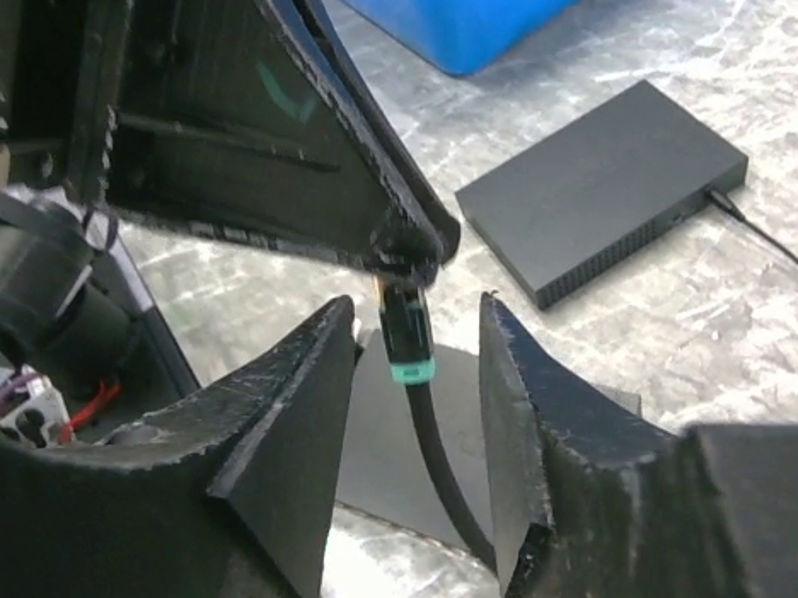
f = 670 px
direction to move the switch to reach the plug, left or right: left
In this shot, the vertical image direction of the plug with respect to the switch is down.
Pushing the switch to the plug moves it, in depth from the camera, closer
